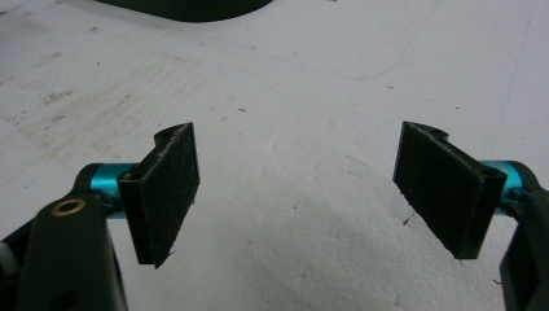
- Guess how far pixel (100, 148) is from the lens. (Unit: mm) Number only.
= 178
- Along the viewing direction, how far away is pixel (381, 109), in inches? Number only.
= 7.1
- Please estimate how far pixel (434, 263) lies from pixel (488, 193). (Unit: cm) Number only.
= 6.2
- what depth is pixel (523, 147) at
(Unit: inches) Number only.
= 6.0
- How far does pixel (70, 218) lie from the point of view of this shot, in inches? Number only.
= 2.5
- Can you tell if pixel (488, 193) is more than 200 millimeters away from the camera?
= No
